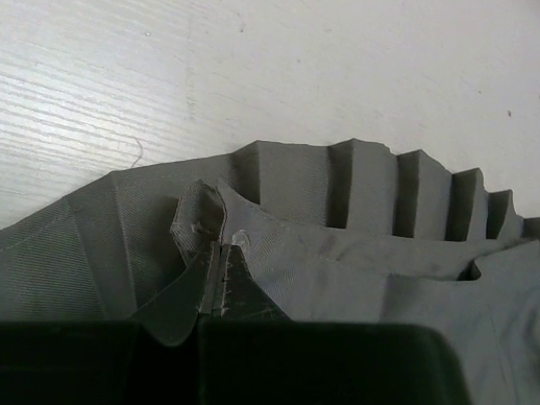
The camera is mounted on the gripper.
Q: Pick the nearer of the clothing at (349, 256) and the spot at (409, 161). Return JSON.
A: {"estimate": "clothing at (349, 256)"}
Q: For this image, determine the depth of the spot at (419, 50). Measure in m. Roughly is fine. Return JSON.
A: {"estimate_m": 0.34}
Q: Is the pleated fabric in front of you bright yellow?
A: No, it's grey.
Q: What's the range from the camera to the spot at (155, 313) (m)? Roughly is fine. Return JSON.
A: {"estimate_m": 0.08}
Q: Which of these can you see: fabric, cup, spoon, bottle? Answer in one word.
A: Fabric
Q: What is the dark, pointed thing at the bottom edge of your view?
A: Your gripper
